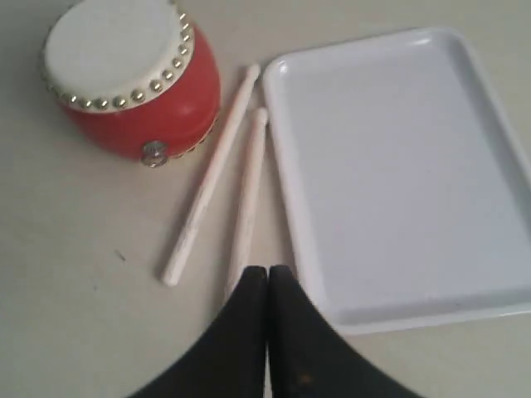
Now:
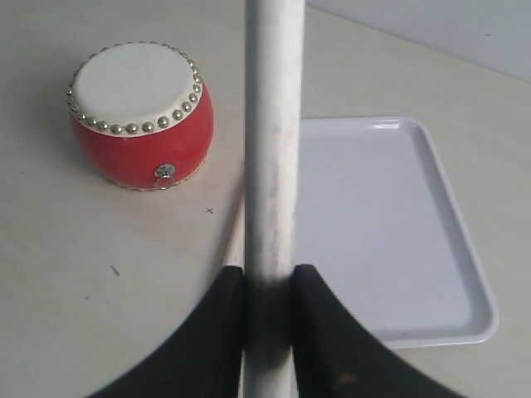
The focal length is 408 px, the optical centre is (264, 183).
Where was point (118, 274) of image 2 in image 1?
[124, 260]
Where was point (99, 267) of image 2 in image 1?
[102, 255]
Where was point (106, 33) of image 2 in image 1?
out of view
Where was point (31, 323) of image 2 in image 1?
[42, 323]
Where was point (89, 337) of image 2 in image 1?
[101, 333]
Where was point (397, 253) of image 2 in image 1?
[440, 203]
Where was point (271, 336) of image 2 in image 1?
moved
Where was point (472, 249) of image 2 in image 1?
out of view
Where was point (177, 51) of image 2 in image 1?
out of view
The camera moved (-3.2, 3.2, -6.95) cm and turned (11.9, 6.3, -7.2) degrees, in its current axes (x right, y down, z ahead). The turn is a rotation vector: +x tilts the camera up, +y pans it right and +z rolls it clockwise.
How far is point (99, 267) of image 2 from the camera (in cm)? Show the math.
In image 1: (102, 255)
Lens distortion: small
Corrected for the turn = (102, 255) rotated by (-11.9, -6.3, 7.2) degrees = (22, 327)
Parallax in x = 22 − 99 = -77 px
Pixels from centre = 22 − 264 = -242 px
Depth = (focal length × move right − pixels from centre × move ahead) / parallax = (408 × (-3.2) − (-242) × (-6.95)) / (-77) = (-1305.6 − 1681.9) / (-77) = -2987.5 / (-77) = 38.8 cm
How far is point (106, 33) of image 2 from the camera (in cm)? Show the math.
In image 1: out of view, so can't triangulate
Depth ≈ 57.4 cm
